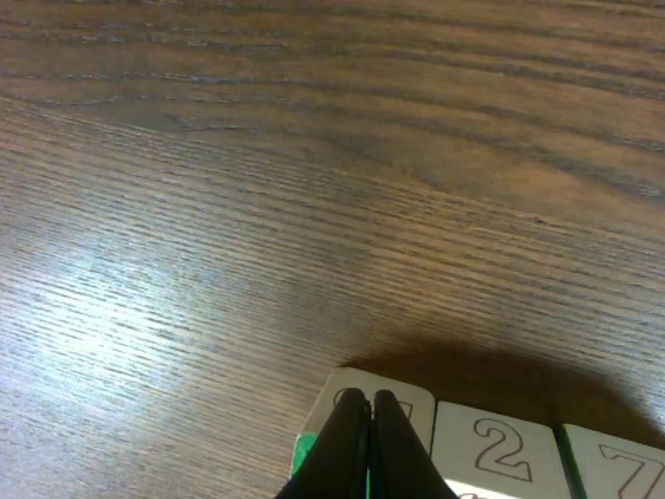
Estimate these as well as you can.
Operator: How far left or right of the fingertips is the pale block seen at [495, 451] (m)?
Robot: right: 0.030 meters
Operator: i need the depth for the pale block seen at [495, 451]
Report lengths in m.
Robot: about 0.105 meters
